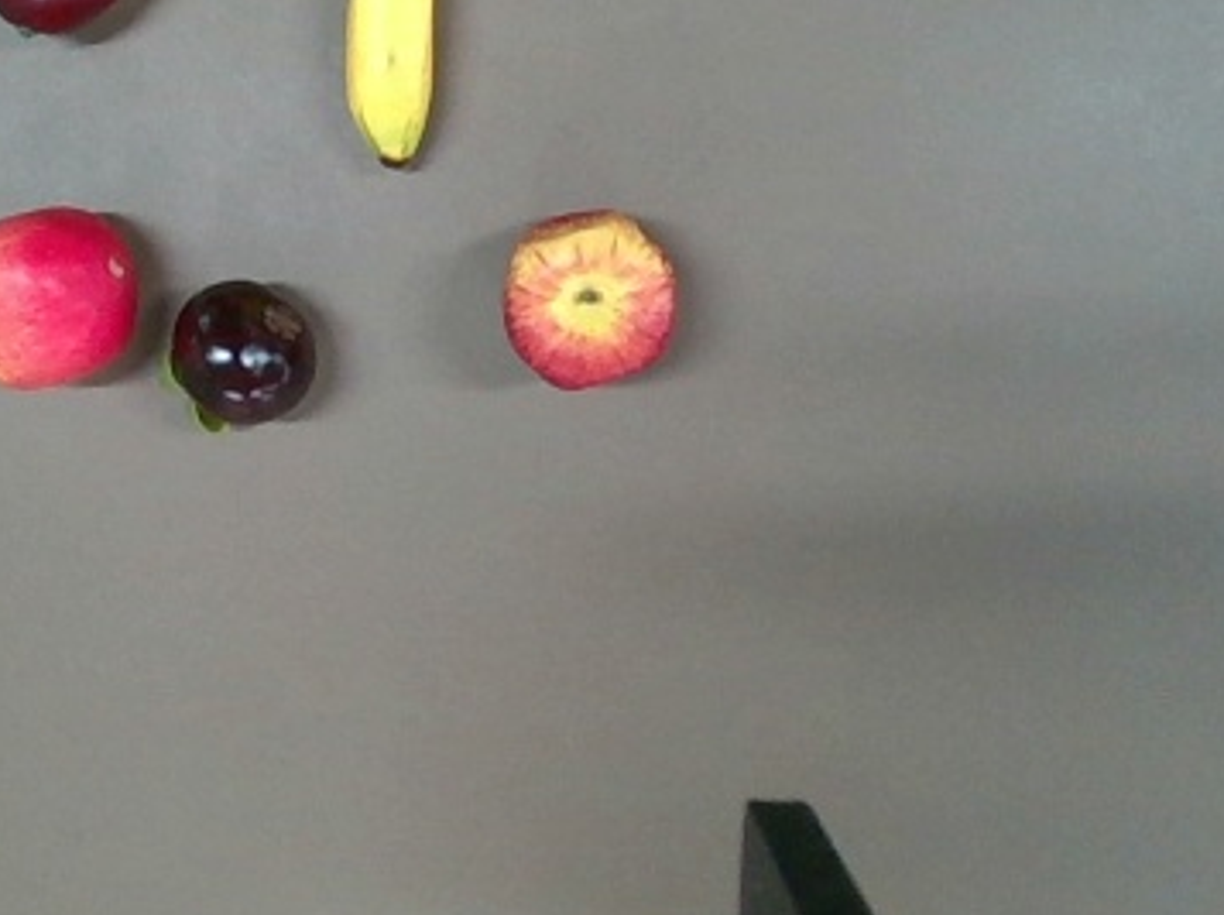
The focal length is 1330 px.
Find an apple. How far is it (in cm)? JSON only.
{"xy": [594, 275], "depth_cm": 50.9}
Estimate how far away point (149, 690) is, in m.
0.609
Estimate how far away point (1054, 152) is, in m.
0.548
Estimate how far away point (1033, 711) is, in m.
0.574
